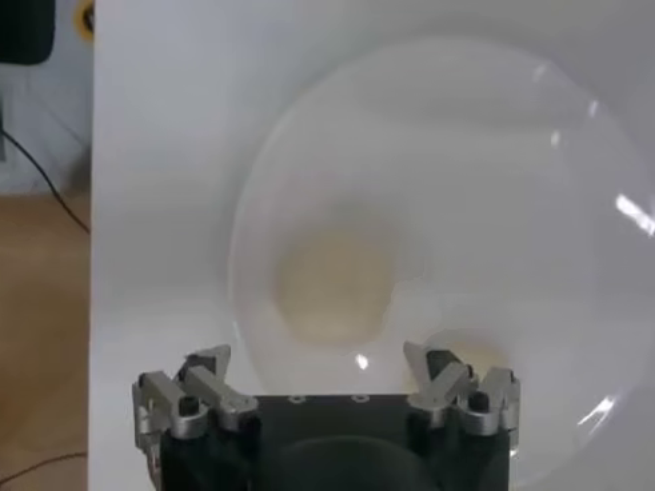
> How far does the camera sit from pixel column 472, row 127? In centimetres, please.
32.2 centimetres
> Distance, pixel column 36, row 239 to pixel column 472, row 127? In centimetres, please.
103.5 centimetres
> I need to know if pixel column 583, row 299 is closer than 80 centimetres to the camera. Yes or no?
yes
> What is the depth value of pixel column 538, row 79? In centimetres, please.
31.9 centimetres
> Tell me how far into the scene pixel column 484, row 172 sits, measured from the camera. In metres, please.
0.326 metres
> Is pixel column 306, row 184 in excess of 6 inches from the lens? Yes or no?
yes
